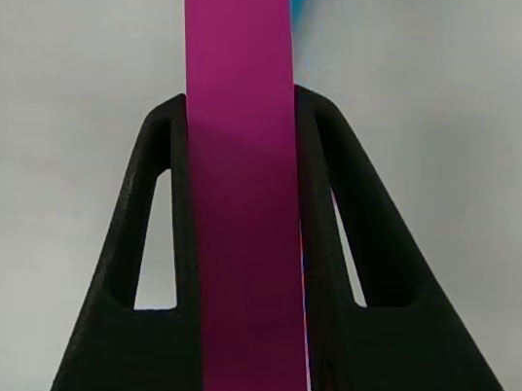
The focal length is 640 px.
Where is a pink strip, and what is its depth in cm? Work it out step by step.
Location: (239, 75)
Endpoints: (187, 151), (296, 145)
Size in the image = sqrt((296 - 187)**2 + (151 - 145)**2) = 109 px
Actual size ~ 2.0 cm
Depth = focal length * actual size / size in the image = 640 * 2.0 / 109 = 11.7 cm
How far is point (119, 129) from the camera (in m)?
0.197
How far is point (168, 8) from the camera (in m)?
0.200
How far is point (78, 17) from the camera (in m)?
0.202
